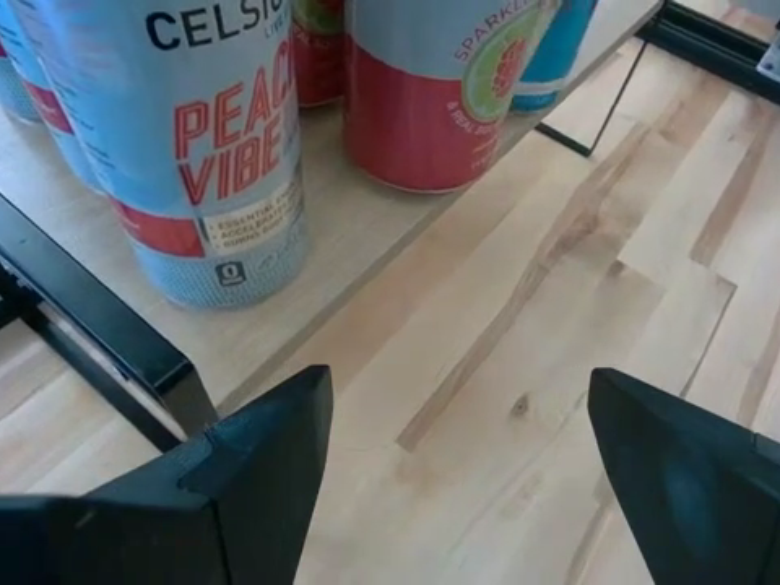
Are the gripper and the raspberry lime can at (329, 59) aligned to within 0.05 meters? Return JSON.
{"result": false}
